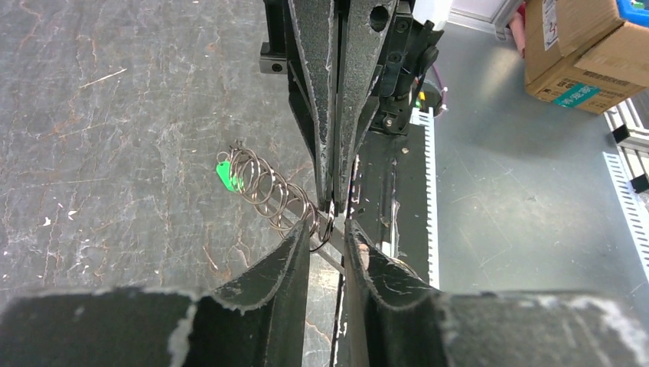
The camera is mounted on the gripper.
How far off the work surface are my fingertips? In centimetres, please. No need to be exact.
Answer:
27 cm.
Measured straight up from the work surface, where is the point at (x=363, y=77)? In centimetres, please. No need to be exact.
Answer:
32 cm.
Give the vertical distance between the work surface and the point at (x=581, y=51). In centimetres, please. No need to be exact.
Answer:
13 cm.
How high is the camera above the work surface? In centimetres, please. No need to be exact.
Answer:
41 cm.
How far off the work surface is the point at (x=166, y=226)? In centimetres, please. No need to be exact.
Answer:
0 cm.
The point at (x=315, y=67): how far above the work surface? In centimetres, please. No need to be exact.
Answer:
31 cm.
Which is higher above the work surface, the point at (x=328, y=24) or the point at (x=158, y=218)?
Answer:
The point at (x=328, y=24).
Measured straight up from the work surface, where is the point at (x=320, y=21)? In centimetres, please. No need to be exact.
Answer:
33 cm.
